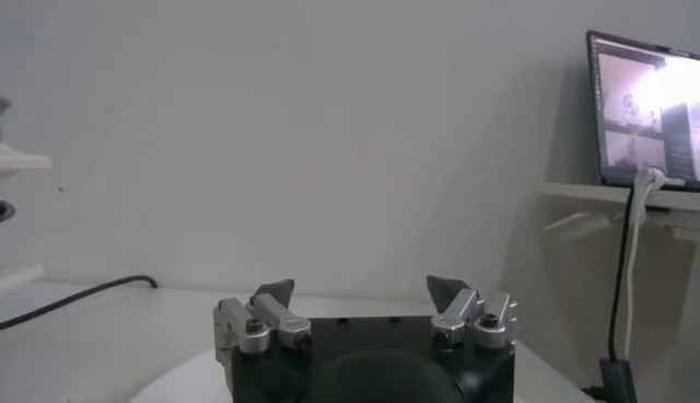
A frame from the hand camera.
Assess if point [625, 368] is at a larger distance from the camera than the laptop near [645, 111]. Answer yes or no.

No.

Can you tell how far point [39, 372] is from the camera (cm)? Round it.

The depth is 31 centimeters.

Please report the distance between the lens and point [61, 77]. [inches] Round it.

Its depth is about 19 inches.

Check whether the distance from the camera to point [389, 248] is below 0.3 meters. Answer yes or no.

No.

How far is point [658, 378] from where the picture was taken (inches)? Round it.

It's roughly 25 inches from the lens.

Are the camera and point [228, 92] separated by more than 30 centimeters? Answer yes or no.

Yes.

